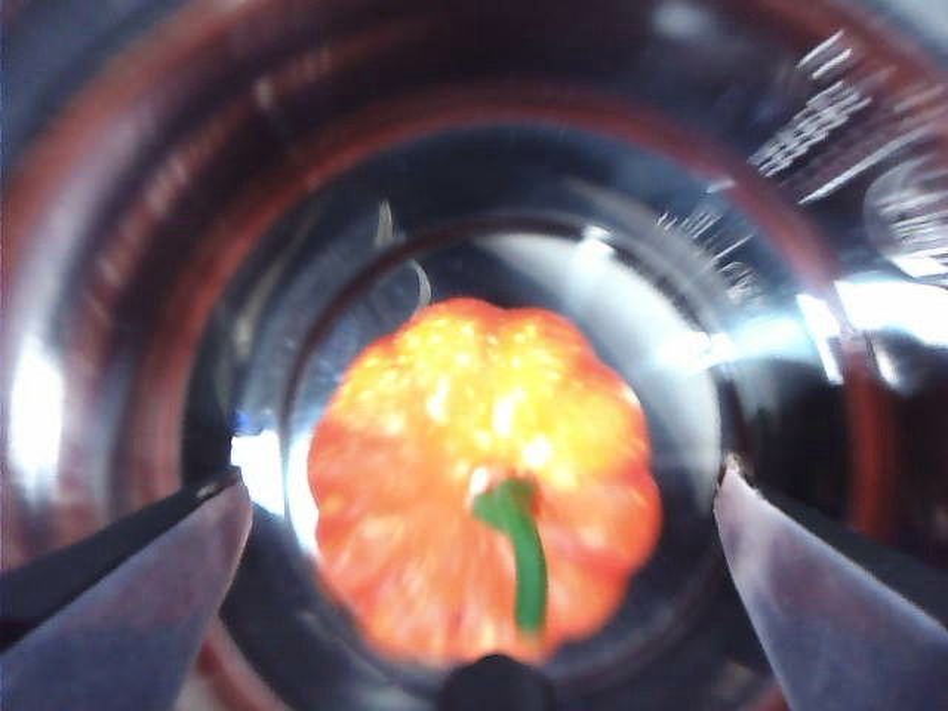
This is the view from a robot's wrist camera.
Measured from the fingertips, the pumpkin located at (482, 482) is 11 millimeters away.
